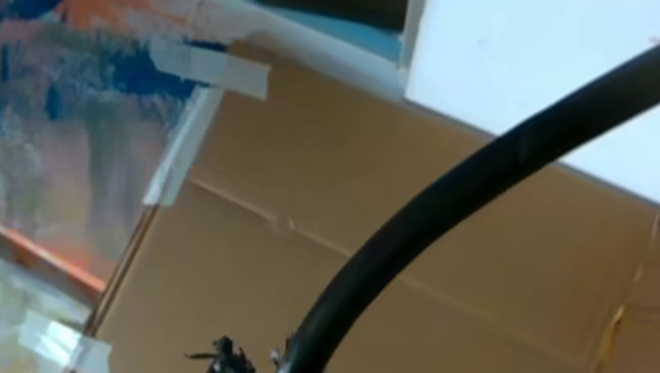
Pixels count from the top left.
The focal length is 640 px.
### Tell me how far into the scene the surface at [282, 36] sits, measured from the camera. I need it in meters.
0.911m

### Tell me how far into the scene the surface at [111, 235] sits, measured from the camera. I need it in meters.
0.875m

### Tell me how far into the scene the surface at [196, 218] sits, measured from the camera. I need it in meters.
0.870m

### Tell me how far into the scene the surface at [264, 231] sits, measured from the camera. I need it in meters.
0.862m

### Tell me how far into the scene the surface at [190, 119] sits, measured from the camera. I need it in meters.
0.896m

